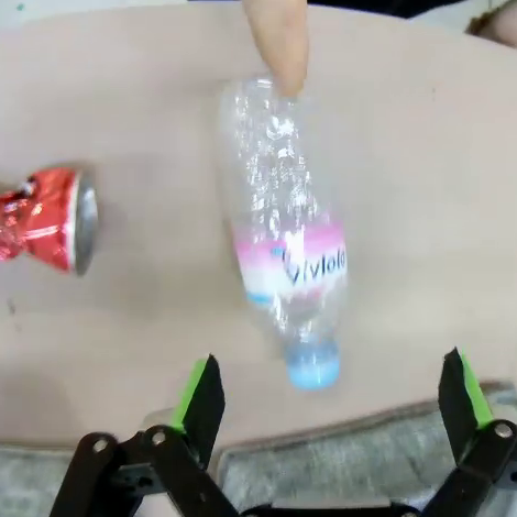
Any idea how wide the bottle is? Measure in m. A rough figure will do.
Something like 0.05 meters.
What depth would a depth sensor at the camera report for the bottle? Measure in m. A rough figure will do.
It's about 0.19 meters away.
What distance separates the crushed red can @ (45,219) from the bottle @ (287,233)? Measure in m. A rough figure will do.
roughly 0.11 meters
